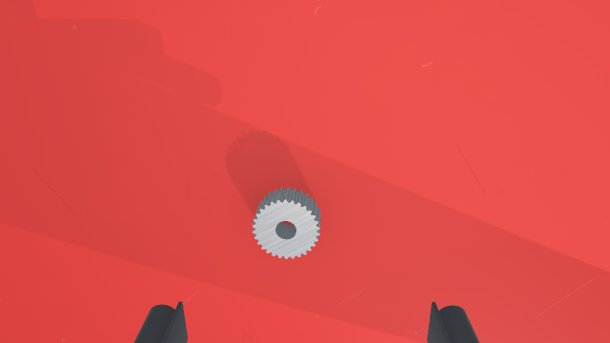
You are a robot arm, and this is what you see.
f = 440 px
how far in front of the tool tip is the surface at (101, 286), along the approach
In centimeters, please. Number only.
11.6

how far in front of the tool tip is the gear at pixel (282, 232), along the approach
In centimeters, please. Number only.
10.3

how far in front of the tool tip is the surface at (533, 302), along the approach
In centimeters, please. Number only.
10.5

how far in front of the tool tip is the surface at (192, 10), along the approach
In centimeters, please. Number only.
11.6

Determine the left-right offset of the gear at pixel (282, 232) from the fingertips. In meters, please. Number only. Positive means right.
-0.014

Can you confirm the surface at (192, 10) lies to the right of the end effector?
no

